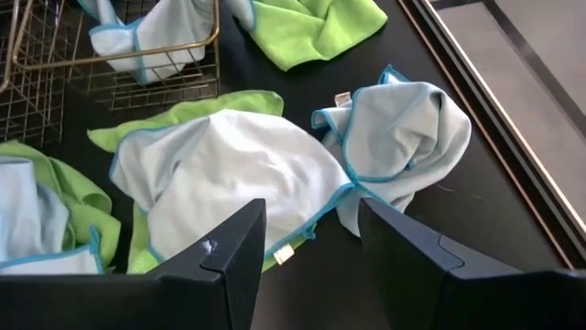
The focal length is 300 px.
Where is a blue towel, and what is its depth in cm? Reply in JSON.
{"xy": [402, 137], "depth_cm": 32.5}
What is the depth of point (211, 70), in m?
0.458
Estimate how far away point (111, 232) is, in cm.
33.0
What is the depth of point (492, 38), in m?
1.531
